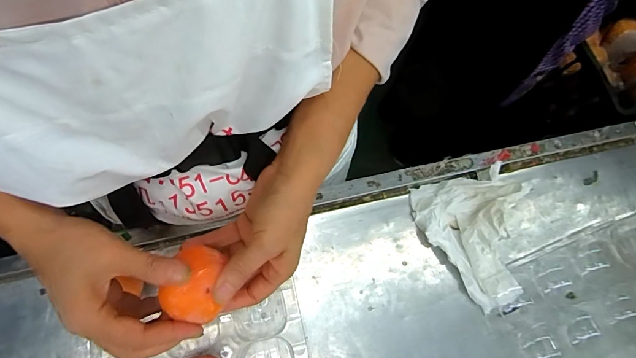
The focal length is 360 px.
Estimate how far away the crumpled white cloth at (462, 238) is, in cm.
40.6
